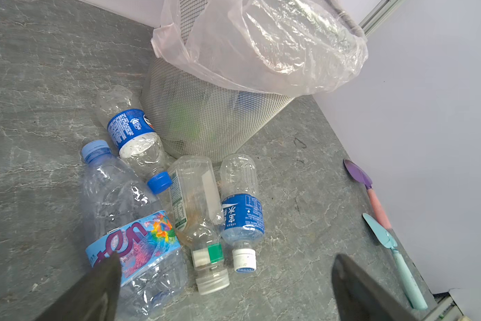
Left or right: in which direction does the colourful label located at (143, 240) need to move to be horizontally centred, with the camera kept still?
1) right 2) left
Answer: 1
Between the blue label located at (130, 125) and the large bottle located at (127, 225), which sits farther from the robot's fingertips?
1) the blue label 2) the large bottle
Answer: 1
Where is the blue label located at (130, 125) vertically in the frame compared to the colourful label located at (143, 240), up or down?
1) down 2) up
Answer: 2
